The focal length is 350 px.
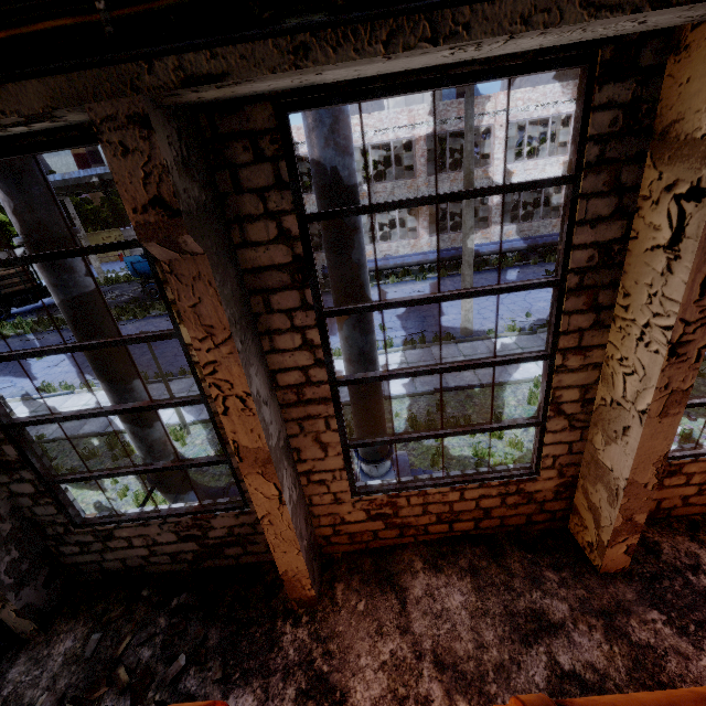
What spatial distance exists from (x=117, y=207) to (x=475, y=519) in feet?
230

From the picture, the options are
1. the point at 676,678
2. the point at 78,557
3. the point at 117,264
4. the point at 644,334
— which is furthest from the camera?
the point at 117,264

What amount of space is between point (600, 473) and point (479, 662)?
292 cm

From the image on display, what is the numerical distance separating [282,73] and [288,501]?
4.34 meters

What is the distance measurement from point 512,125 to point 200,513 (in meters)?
34.9

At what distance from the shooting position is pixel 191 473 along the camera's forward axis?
9055 mm

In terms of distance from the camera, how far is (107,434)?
436 inches

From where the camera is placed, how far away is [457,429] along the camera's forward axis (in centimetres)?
502

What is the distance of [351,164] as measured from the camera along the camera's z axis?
14.4 feet

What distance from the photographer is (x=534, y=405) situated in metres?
9.56

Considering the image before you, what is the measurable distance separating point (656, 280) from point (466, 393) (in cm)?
725

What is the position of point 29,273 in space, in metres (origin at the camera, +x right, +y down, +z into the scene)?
(-24.10, -5.95, 26.28)

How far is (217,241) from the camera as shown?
3291mm

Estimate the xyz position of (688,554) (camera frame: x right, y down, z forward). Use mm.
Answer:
(5077, 3043, 5336)

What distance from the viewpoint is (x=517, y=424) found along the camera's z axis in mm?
4949

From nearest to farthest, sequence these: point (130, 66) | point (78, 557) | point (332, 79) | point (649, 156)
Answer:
point (130, 66), point (332, 79), point (649, 156), point (78, 557)

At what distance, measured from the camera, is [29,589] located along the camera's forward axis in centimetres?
545

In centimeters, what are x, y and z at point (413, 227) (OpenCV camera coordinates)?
(529, -1102, 3108)

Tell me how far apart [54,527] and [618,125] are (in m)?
9.10

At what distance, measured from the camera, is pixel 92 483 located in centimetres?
923

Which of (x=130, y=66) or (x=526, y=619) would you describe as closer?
(x=130, y=66)

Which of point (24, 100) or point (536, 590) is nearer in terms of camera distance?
point (24, 100)

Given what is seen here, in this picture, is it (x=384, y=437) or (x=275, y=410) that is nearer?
(x=275, y=410)
